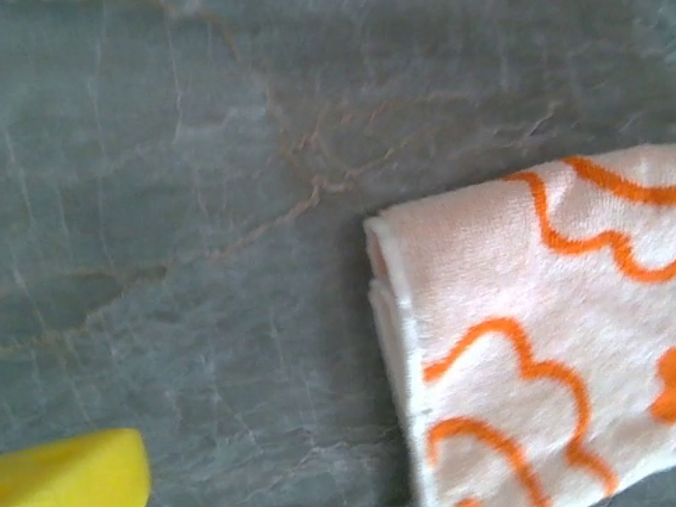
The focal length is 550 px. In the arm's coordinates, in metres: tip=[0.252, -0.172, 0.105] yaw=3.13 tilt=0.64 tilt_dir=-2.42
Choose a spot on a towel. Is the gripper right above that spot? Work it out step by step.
Towel: pixel (574, 303)
Spot straight below the gripper: (270, 335)
Offset right in the picture ≈ 0.110 m
Offset up in the picture ≈ 0.004 m
Picture right, in the arm's axes = (cos(yaw), sin(yaw)) = (cos(3.13), sin(3.13)) = (-1.000, 0.012)
Picture up, in the arm's axes = (-sin(yaw), cos(yaw)) = (-0.012, -1.000)
Move = offset right × picture right + offset up × picture up = 0.110 × (-1.000, 0.012) + 0.004 × (-0.012, -1.000) = (-0.110, -0.003) m
Target = tip + move = (0.252, -0.172) + (-0.110, -0.003) = (0.142, -0.175) m
Length of the move = √((-0.110)² + (-0.003)²) = 0.110 m
Lined up (within 0.02 m)? 0.110 ≥ 0.02, so no
